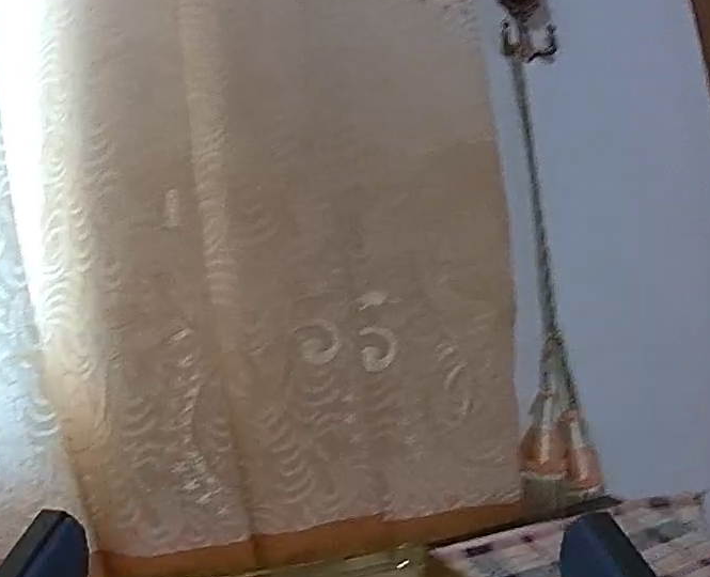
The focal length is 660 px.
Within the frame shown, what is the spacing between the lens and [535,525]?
0.470 meters

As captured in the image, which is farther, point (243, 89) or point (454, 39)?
point (454, 39)

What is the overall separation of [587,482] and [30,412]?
1.452 feet

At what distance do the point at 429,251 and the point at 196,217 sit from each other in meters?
0.156

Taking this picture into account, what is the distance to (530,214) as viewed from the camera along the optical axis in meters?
0.539

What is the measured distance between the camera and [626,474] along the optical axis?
57.1 centimetres

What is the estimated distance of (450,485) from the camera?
46.5 centimetres

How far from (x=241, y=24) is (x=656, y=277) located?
43.8 centimetres

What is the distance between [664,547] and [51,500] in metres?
0.415

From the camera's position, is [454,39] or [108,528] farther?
[454,39]

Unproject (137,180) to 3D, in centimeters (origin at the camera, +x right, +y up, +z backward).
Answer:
(-13.4, 6.9, -38.9)

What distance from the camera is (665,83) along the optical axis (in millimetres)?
604

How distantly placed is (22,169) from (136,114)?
0.275ft

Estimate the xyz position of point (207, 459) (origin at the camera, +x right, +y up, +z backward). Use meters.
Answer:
(-0.095, -0.111, -0.409)

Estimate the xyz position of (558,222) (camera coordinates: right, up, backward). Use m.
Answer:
(0.176, 0.058, -0.549)

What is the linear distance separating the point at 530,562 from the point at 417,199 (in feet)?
0.834

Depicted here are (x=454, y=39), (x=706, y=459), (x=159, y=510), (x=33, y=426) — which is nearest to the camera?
(x=33, y=426)

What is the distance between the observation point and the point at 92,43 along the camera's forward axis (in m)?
0.380

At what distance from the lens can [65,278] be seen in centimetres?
39.3

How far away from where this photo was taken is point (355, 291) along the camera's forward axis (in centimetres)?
42.5

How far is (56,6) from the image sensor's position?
0.375 metres

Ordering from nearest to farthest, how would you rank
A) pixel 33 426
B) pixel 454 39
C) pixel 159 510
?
pixel 33 426, pixel 159 510, pixel 454 39
